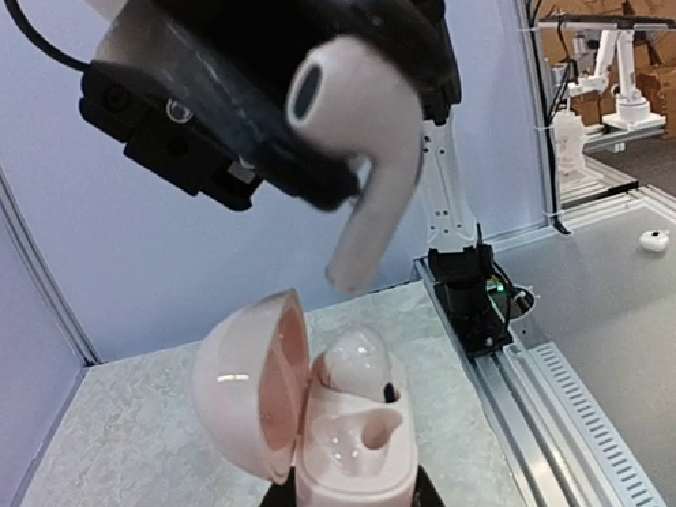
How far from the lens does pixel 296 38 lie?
0.114 metres

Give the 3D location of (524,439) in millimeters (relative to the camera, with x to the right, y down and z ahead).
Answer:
(206, 208, 462)

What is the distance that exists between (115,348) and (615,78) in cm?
154.1

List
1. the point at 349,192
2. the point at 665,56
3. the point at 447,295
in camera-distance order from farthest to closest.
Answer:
the point at 665,56 > the point at 447,295 > the point at 349,192

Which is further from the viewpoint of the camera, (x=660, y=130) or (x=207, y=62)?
(x=660, y=130)

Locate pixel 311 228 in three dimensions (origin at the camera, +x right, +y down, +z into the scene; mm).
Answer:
(-48, -45, 833)

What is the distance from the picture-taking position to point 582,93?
3.604 ft

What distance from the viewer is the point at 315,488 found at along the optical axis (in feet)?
0.216

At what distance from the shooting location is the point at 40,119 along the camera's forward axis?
0.714m

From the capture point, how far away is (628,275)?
25.38 inches

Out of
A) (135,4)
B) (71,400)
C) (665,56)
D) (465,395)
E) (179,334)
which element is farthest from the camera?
(665,56)

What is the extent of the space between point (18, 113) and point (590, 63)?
1.138m

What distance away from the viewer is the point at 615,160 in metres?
1.094

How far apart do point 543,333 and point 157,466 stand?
22.60 inches

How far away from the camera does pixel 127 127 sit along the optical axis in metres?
0.116

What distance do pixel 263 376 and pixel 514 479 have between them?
45.6 centimetres

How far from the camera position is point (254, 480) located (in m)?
0.518

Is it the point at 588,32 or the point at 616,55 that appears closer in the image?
the point at 588,32

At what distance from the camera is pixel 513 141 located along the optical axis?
795mm

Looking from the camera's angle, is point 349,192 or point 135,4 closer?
point 349,192

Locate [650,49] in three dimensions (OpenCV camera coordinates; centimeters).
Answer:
(272.2, -177.6, 314.5)

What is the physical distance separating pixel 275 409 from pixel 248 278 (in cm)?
81.1

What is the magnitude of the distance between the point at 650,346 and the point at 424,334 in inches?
13.10
